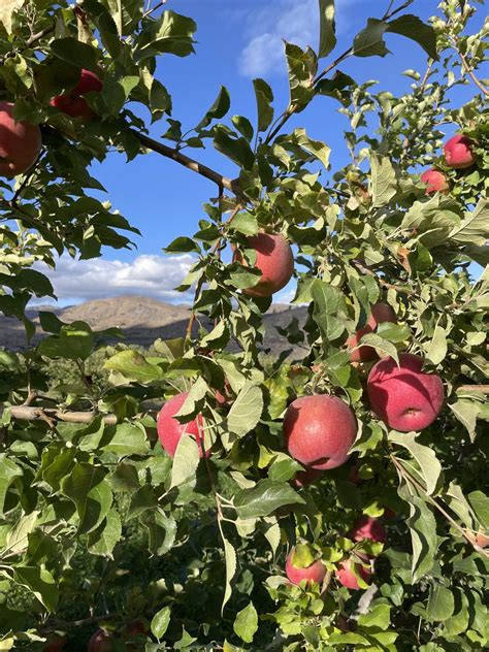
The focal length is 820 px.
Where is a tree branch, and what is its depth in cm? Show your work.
Location: (60, 416)
Edge pixels: (6, 408), (155, 414)
Size in pixels = √((155 − 6)² + (414 − 408)²) = 149 px
Actual size ≈ 16.9 cm
Distance = focal length × actual size / size in pixels = 820 × 16.9 / 149 = 93.0 cm
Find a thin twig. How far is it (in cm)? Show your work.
Location: (185, 161)
Edge pixels: (130, 130), (234, 188)
Size in pixels = √((234 − 130)² + (188 − 130)²) = 119 px
Actual size ≈ 14.0 cm
Distance = focal length × actual size / size in pixels = 820 × 14.0 / 119 = 96.5 cm
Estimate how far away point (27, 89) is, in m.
0.90
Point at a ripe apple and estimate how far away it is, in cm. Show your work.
Location: (404, 393)
Edge pixels: (376, 364), (432, 421)
Size in pixels = √((432 − 376)² + (421 − 364)²) = 80 px
Actual size ≈ 9.0 cm
Distance = focal length × actual size / size in pixels = 820 × 9.0 / 80 = 92.2 cm
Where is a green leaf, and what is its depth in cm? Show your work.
Location: (422, 538)
Edge pixels: (420, 498), (423, 576)
Size in pixels = √((423 − 420)² + (576 − 498)²) = 78 px
Actual size ≈ 8.0 cm
Distance = focal length × actual size / size in pixels = 820 × 8.0 / 78 = 84.1 cm
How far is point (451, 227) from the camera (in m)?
0.89
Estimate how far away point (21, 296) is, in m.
1.08
